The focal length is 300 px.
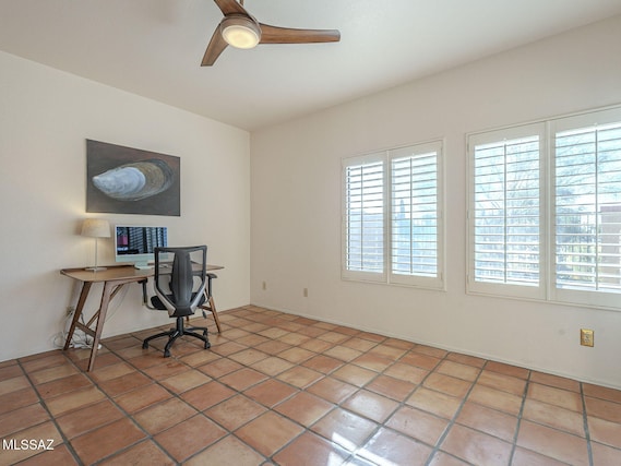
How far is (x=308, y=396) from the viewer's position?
7.06 ft

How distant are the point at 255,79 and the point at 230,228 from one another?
218 cm

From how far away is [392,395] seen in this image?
2170 millimetres

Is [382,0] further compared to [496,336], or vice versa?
[496,336]

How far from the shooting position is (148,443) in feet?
5.45

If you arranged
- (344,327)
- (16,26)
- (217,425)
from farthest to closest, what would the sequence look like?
1. (344,327)
2. (16,26)
3. (217,425)

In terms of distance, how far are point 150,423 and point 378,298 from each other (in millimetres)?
2404

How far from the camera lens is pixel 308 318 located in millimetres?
4075

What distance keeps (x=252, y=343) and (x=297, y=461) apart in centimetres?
170

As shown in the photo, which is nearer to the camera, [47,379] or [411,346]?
[47,379]

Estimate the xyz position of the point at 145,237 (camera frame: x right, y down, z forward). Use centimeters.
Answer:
(-184, 5, 337)

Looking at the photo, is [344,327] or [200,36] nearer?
[200,36]

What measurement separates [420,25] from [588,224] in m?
1.96

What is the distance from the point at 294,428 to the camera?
180 cm

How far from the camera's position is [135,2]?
2.06 m

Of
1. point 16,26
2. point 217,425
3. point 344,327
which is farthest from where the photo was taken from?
point 344,327

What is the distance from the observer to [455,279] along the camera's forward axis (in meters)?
2.92

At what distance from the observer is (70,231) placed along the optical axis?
3034 mm

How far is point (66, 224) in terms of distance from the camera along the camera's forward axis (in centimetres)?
301

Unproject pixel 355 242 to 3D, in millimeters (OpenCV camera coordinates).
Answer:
(533, 116, 3630)

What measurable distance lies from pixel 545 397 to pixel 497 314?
0.71 m

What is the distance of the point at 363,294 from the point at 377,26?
261cm

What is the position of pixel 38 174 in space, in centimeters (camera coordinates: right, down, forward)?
(-257, -56, 285)
